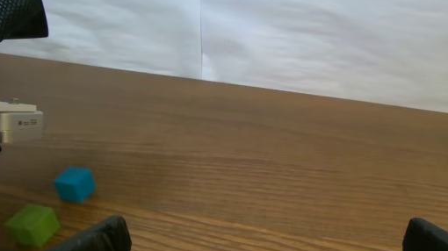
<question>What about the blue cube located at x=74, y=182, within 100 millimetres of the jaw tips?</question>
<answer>No</answer>
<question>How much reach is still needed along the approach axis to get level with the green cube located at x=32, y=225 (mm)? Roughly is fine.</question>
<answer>115 millimetres</answer>
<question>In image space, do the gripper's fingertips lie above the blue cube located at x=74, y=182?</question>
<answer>No</answer>
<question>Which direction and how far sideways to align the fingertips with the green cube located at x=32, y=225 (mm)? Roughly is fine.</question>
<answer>Left 212 millimetres</answer>
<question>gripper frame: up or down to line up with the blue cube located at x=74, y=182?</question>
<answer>Down</answer>
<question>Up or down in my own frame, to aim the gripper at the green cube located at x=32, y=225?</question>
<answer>Down</answer>
